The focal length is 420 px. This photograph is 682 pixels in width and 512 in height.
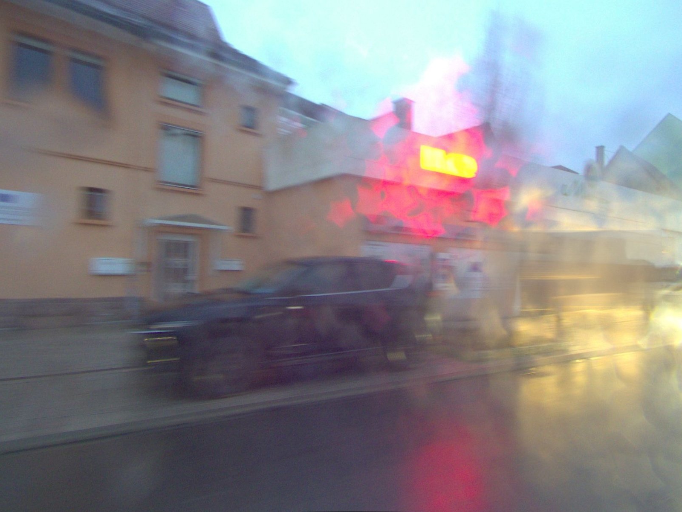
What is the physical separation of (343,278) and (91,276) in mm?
7643

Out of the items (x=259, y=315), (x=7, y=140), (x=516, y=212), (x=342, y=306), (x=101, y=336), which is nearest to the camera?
(x=259, y=315)

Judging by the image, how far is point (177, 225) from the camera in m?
11.6

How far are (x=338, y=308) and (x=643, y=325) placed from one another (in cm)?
1034

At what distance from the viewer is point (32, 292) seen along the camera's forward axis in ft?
31.7

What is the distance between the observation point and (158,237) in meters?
11.5

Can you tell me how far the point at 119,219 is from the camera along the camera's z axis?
10.8 m

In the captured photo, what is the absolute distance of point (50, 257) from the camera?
32.3 ft

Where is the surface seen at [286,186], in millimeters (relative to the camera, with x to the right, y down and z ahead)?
(-1619, -1966, 12519)

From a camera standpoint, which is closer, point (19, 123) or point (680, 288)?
point (19, 123)

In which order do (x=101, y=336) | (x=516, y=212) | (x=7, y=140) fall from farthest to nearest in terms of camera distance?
1. (x=516, y=212)
2. (x=101, y=336)
3. (x=7, y=140)

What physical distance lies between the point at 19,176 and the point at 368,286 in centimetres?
851

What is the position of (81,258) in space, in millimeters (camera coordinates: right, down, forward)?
(-6174, 54, 10238)

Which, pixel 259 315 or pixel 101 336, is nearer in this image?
pixel 259 315

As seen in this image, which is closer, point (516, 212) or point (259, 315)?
point (259, 315)

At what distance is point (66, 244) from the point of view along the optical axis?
10.0m

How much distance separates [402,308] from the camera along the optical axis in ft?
20.4

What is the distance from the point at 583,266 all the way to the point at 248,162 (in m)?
13.0

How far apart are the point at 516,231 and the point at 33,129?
13.5 meters

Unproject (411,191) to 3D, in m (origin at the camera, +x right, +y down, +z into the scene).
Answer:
(1.96, -1.73, 11.65)

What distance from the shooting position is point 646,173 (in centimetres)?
2522

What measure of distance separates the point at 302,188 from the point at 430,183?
3.61 metres

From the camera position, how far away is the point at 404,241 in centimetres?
1155
